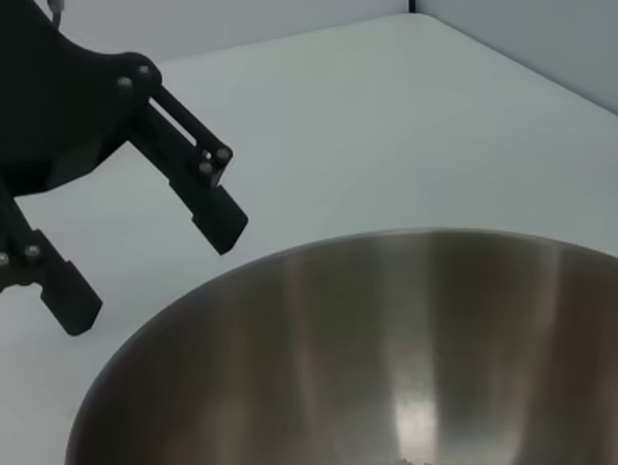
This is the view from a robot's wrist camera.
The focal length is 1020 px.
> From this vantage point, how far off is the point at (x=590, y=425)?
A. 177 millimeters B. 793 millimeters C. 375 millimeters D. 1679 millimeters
C
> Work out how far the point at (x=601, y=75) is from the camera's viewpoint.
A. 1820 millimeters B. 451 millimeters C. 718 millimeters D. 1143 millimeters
C
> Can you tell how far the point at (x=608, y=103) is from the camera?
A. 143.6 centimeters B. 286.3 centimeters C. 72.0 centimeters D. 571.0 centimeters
C
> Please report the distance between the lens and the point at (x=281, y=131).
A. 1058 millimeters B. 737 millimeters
B
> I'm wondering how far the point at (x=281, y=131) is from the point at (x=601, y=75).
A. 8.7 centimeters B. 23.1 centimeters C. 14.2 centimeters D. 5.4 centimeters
B
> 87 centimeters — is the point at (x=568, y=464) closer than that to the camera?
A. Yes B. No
A
